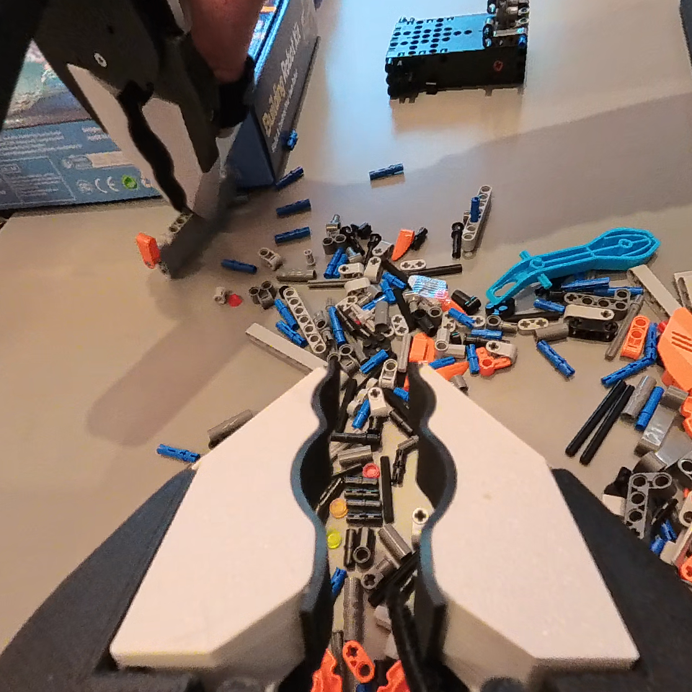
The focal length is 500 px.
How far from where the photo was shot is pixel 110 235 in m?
0.387

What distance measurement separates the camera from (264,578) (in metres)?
0.069

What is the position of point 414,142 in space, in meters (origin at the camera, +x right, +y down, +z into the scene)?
(0.052, -0.142, 0.388)

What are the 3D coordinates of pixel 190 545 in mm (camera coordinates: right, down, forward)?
(-24, 32, 76)

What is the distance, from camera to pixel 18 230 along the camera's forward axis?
1.354 feet

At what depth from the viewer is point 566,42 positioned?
1.423 feet

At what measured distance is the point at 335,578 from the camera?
0.195 meters

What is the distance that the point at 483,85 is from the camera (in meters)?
0.417

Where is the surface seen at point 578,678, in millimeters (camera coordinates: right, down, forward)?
(28, 41, 53)

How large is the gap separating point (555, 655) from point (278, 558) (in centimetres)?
4.1

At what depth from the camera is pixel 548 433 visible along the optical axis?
22.2 centimetres

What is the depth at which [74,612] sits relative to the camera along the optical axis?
2.59 inches

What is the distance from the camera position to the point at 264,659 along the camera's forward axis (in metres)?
0.062
